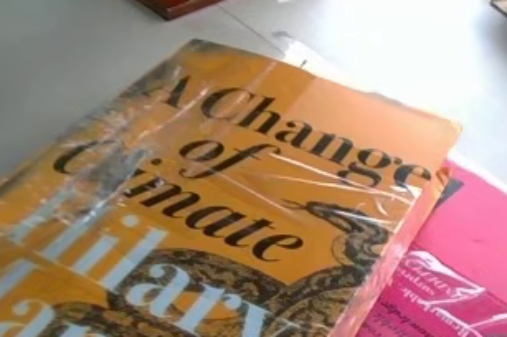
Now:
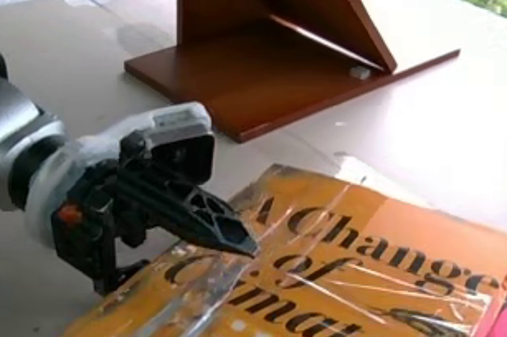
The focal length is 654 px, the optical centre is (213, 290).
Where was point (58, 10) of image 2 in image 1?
out of view
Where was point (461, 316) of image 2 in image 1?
[385, 210]
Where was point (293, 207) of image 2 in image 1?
[209, 87]
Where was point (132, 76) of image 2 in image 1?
out of view
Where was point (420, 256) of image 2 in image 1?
[346, 144]
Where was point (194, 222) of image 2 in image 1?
moved
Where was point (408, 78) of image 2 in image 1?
out of view
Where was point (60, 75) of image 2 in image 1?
out of view
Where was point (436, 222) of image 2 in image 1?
[370, 105]
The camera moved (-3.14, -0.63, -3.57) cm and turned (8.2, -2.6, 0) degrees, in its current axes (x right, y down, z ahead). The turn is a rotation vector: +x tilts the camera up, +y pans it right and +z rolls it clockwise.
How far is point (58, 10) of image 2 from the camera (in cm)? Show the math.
Same point in image 1: out of view, so can't triangulate
Depth ≈ 69.5 cm
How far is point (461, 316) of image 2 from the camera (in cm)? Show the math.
Same point in image 1: (385, 210)
Lens distortion: small
Without the rotation = (385, 210) rotated by (-8.2, 2.6, 0) degrees = (416, 304)
Shift in x = 416 - 461 = -45 px
Pixels from centre = 416 - 213 = 203 px
Depth = (focal length · move right - pixels from centre · move ahead) / shift = (654 · (-3.14) - 203 · (-3.57)) / (-45) = (-2053.56 - (-724.71)) / (-45) = -1328.85 / (-45) = 29.5 cm
